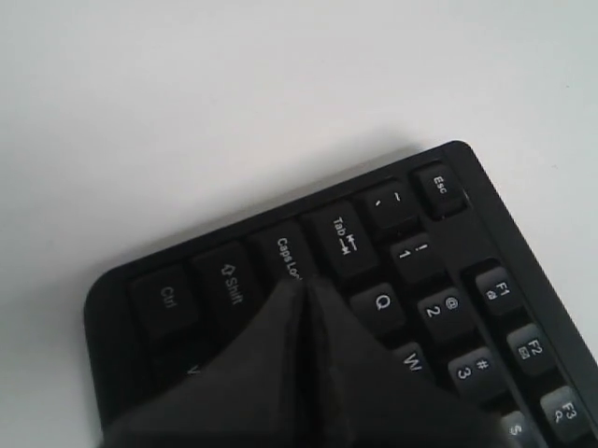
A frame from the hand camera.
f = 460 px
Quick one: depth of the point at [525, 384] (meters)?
0.14 m
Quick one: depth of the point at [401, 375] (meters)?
0.07 m
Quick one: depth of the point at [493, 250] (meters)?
0.15 m
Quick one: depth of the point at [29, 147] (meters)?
0.16 m
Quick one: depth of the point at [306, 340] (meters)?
0.10 m
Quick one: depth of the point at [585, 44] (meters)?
0.22 m
